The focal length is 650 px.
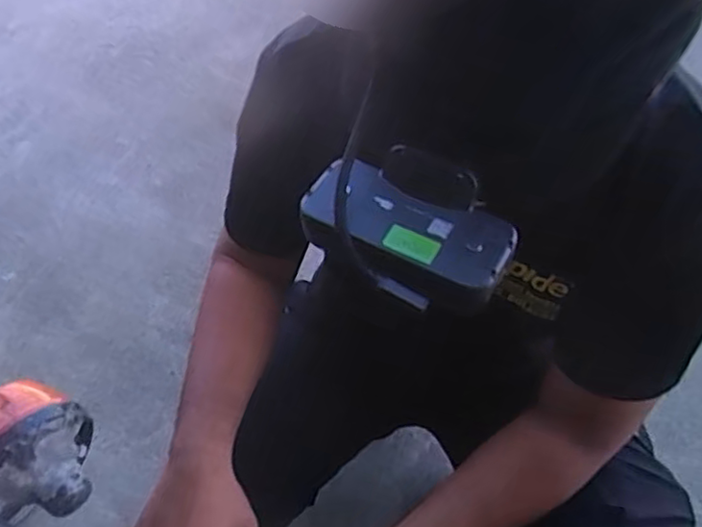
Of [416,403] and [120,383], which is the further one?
[120,383]

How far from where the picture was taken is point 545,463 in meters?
0.614

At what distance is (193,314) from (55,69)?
2.619 feet

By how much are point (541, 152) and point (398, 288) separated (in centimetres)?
25.4

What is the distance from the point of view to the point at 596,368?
1.900 feet

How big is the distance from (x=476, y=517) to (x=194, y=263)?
2.780ft

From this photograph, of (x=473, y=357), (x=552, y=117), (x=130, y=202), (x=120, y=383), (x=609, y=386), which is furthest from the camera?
(x=130, y=202)

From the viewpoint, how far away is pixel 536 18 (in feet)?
1.430

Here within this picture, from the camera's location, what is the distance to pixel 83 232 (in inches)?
51.83

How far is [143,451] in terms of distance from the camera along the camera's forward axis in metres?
1.073

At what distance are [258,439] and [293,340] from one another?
0.143m

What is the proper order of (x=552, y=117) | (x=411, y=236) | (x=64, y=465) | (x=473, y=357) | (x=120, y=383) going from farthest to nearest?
(x=120, y=383)
(x=473, y=357)
(x=552, y=117)
(x=64, y=465)
(x=411, y=236)

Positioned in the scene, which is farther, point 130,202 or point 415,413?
point 130,202

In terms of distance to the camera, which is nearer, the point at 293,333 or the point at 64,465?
the point at 64,465

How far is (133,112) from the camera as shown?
1554 millimetres

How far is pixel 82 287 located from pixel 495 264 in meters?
1.109

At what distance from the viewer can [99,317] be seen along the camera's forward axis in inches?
47.66

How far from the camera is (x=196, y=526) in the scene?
0.567 metres

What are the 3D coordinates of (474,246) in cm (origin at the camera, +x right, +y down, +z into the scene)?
(5.8, -0.8, 30.6)

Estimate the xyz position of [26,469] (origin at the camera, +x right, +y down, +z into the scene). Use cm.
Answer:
(-18.2, 11.6, 36.3)

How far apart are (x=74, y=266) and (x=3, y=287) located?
129 millimetres

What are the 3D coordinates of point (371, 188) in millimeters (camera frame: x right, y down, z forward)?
(10, -38, 330)

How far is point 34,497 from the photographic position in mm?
373
